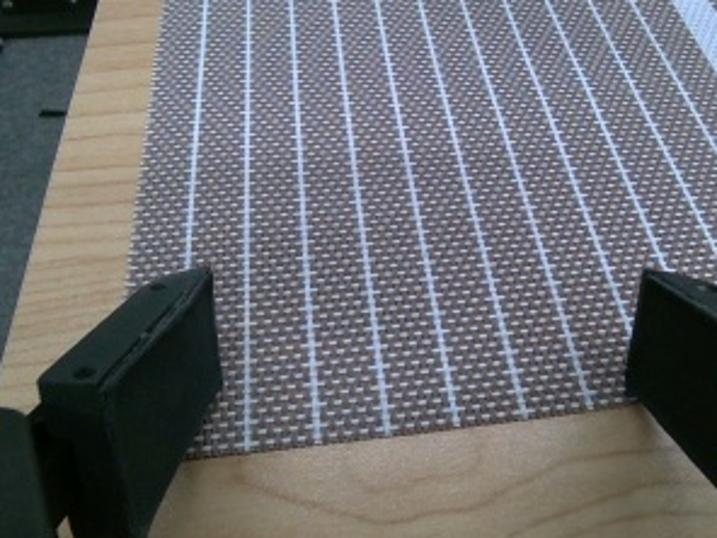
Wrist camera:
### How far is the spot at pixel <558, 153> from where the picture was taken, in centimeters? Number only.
12.8

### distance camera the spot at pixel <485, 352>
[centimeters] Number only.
10.4

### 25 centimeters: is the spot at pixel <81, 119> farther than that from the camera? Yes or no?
No.

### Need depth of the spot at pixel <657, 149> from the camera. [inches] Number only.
5.0

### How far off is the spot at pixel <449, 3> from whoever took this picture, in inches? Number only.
6.2

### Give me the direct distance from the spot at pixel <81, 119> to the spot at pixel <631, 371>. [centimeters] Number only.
14.2

